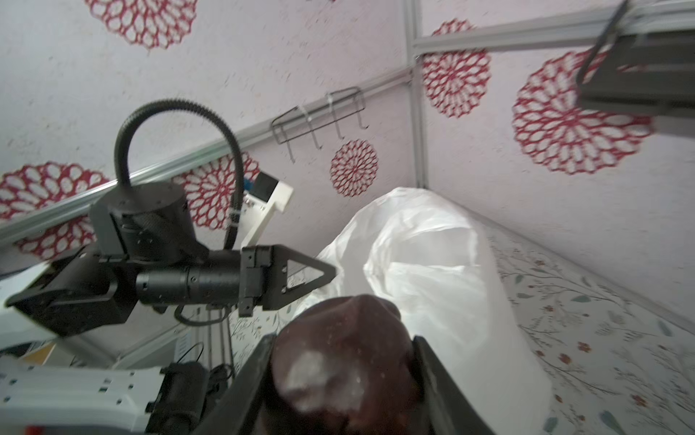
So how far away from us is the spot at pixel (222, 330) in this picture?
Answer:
About 60.9cm.
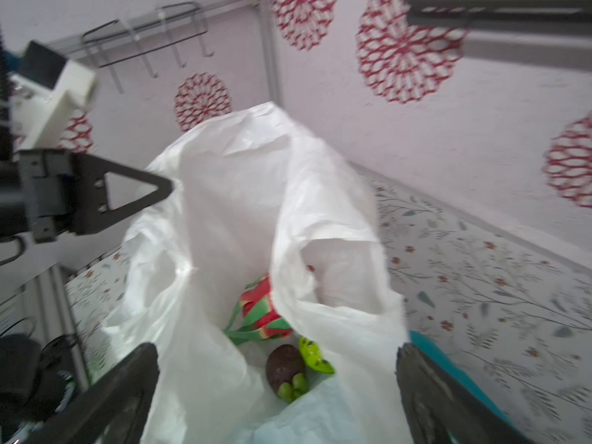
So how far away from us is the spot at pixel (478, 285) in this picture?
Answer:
About 45.7cm.
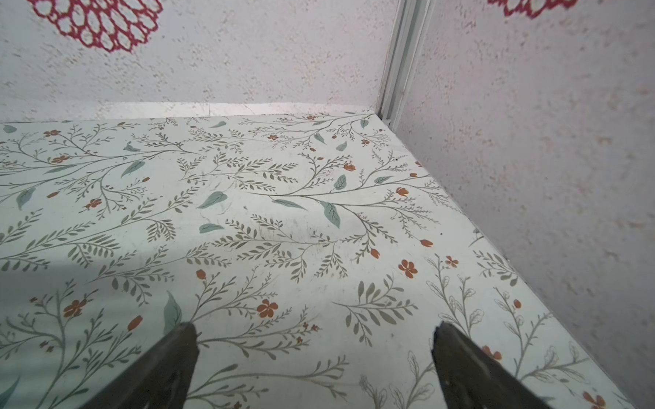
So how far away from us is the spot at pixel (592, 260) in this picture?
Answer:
About 23.9cm.
